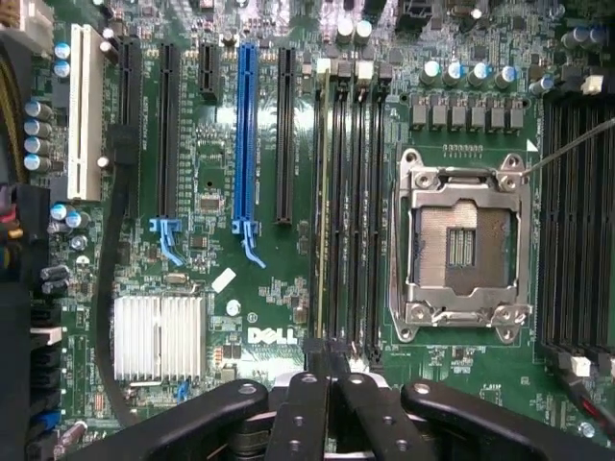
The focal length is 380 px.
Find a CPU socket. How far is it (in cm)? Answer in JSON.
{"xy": [462, 256], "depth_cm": 20.4}
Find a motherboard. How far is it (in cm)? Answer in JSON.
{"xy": [332, 180], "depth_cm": 20.1}
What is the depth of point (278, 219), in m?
0.195
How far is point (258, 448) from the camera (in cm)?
9.5
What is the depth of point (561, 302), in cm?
20.2
